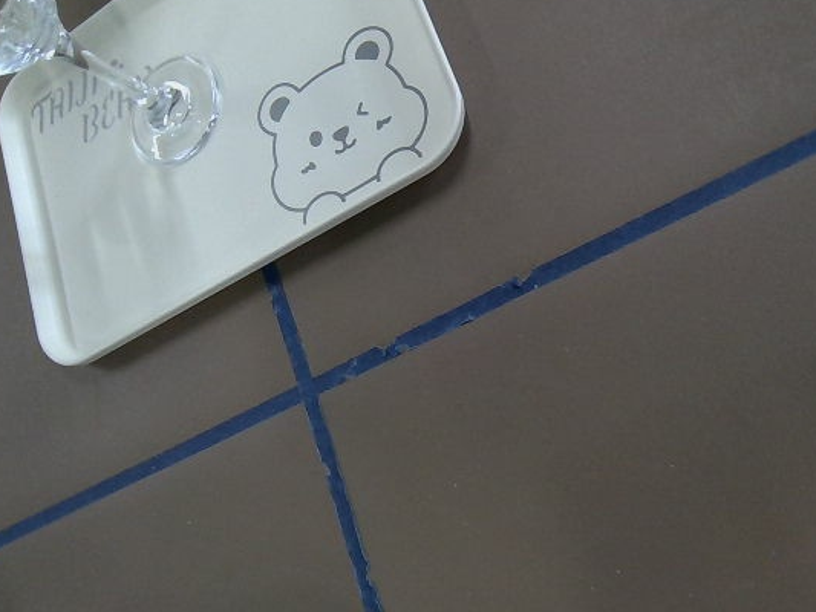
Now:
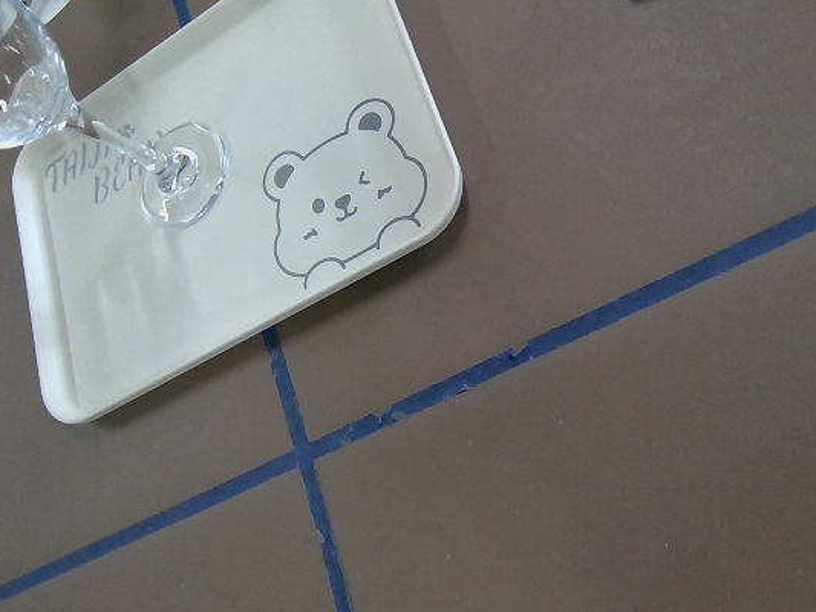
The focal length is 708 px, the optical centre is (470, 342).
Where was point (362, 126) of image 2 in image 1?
[359, 55]
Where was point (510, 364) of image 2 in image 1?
[515, 294]
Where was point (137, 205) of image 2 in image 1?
[127, 143]
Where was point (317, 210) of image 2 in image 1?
[315, 143]
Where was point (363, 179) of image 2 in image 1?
[361, 110]
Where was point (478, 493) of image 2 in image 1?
[484, 422]
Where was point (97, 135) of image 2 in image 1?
[86, 65]
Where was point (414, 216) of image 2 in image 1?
[414, 146]
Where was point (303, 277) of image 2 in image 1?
[302, 212]
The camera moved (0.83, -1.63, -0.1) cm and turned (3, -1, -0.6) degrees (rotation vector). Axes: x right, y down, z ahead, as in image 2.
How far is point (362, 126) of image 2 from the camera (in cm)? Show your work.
In image 1: (359, 55)
Lens distortion: small
Without the rotation = (359, 55) rotated by (-3, 1, 0.6) degrees = (376, 97)
Shift in y = 97 − 126 = -29 px
Pixels from centre = 97 − 342 = -245 px
Depth = (focal length × move down − pixels from centre × move ahead) / shift = (708 × (-1.63) − (-245) × (-0.1)) / (-29) = (-1154.04 − 24.5) / (-29) = -1178.54 / (-29) = 40.6 cm
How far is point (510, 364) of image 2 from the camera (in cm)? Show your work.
In image 1: (515, 294)
Lens distortion: small
Without the rotation = (515, 294) rotated by (-3, 1, 0.6) degrees = (528, 332)
Shift in y = 332 − 364 = -32 px
Pixels from centre = 332 − 342 = -10 px
Depth = (focal length × move down − pixels from centre × move ahead) / shift = (708 × (-1.63) − (-10) × (-0.1)) / (-32) = (-1154.04 − 1) / (-32) = -1155.04 / (-32) = 36.1 cm
